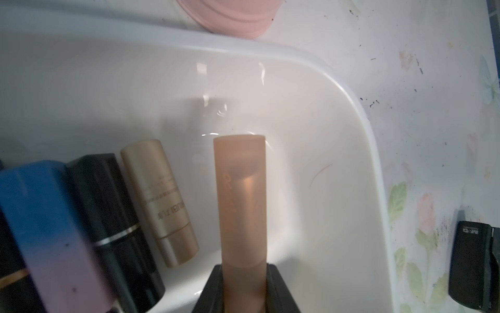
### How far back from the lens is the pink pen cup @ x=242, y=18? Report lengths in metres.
0.113 metres

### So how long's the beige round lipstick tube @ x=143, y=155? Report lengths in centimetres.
6.6 centimetres

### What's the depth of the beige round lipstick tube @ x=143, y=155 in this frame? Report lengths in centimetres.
9.2 centimetres

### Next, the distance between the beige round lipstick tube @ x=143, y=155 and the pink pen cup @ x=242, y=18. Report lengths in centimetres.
10.1 centimetres

